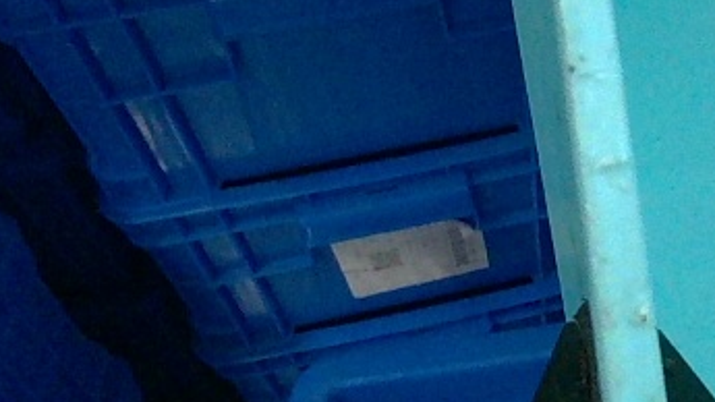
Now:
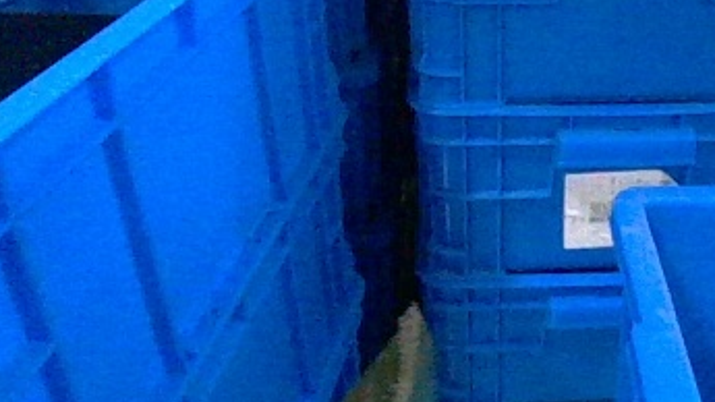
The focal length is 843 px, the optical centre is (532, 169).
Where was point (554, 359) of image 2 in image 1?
hidden
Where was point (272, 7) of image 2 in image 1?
out of view
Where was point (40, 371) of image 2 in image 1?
out of view
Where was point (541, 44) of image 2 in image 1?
[243, 122]
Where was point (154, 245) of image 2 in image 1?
out of view
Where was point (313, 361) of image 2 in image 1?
out of view
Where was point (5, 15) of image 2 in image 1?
out of view
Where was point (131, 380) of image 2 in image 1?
out of view
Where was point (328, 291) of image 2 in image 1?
out of view
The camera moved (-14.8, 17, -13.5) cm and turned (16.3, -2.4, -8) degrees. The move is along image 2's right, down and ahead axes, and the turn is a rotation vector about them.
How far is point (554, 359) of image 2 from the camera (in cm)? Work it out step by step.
Match in image 1: hidden, so can't triangulate
Depth ~ 72.5 cm
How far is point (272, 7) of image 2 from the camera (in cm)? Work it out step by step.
Match in image 1: out of view, so can't triangulate
Depth ~ 44.8 cm
